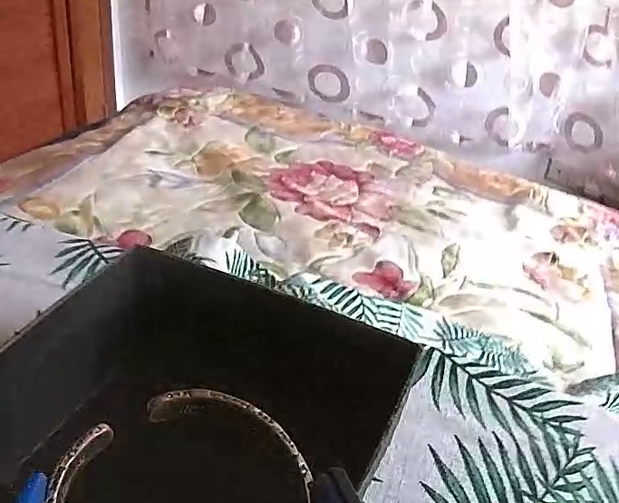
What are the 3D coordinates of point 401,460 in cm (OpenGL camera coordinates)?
(4.1, -8.5, -21.9)

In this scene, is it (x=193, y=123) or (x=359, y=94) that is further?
(x=359, y=94)

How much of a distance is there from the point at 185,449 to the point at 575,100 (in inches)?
76.36

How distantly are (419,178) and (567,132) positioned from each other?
0.96m

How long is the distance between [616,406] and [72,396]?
0.65 meters

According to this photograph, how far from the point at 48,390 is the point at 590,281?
98.2 centimetres

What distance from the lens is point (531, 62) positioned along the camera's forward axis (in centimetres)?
174.5

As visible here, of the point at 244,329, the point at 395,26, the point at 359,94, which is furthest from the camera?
the point at 359,94

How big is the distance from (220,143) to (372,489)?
41.62 inches

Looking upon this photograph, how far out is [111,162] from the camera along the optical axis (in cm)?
99.1

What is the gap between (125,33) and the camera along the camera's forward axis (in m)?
2.11

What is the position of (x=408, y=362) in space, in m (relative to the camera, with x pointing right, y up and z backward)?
(0.035, -0.037, -0.191)

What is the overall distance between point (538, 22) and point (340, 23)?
0.70 metres

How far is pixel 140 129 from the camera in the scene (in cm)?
113.8

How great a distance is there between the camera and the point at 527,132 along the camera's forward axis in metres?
1.87

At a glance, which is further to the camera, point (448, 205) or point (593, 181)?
point (593, 181)

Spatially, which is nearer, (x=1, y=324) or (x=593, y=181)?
(x=1, y=324)

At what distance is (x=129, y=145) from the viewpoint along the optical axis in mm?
1066

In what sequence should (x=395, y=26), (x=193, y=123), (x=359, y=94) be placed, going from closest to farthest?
(x=193, y=123) → (x=395, y=26) → (x=359, y=94)

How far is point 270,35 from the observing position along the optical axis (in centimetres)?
198.2

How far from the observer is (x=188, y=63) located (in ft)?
6.94

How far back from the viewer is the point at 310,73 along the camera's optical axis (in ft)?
6.60

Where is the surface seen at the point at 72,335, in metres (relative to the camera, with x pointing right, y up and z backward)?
(-0.091, -0.032, -0.201)
